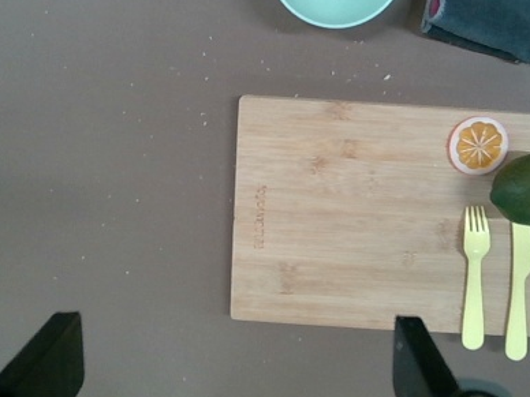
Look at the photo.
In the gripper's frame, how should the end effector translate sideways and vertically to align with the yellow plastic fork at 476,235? Go 20.8 centimeters to the right and 7.8 centimeters down.
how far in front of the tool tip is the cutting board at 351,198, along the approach Estimated 35.7 centimeters.
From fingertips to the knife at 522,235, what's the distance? Around 44.2 centimeters, I'd say.
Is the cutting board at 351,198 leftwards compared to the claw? No
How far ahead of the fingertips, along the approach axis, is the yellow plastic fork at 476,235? 34.4 centimeters more.
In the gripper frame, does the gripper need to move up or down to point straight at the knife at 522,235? To aim directly at the knife at 522,235, the end effector must shift, in its own frame, down.
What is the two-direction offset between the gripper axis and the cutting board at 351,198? The alignment correction needed for the cutting board at 351,198 in the tool frame is 8.7 centimeters to the right and 4.4 centimeters down.
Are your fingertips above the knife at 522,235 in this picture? No.
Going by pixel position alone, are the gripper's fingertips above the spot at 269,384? Yes.
